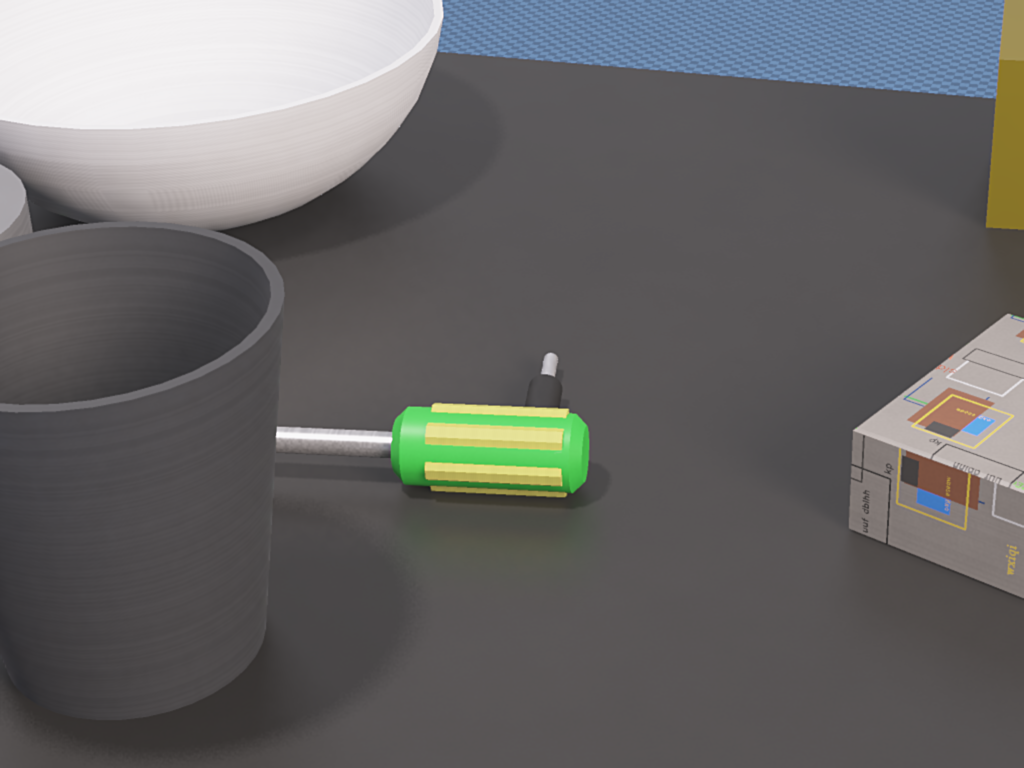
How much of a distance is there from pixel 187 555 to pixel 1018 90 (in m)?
0.33

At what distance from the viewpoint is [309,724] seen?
0.47 meters

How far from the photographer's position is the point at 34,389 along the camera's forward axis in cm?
50.3

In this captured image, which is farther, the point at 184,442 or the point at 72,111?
the point at 72,111

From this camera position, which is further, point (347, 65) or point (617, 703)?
point (347, 65)

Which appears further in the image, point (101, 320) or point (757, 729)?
point (101, 320)

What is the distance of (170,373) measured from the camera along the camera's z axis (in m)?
0.51

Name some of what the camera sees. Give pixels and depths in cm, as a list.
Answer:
- bowl (198,81): 78.4 cm

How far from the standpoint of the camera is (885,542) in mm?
525

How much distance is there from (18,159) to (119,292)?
168 mm

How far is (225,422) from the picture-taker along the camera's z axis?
0.44 meters

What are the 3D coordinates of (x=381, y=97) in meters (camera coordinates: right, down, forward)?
(-0.042, -0.093, 0.666)

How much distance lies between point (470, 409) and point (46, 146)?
0.18 m

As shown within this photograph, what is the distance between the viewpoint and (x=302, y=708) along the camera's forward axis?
47.8 cm

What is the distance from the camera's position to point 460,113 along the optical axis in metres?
0.79

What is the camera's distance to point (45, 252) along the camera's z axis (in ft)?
1.62

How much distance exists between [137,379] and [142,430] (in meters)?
0.08

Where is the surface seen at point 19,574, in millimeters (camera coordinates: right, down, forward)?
(-108, 42, 453)
